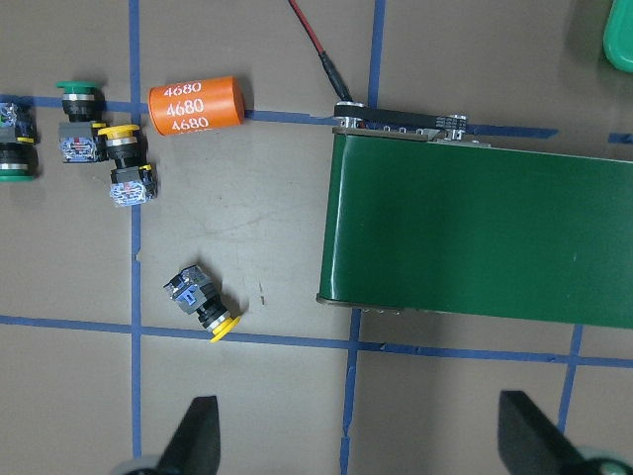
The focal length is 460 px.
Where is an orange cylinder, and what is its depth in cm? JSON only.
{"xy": [192, 106], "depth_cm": 42.1}
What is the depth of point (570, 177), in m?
0.396
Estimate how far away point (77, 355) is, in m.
0.516
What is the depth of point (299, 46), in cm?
45.1
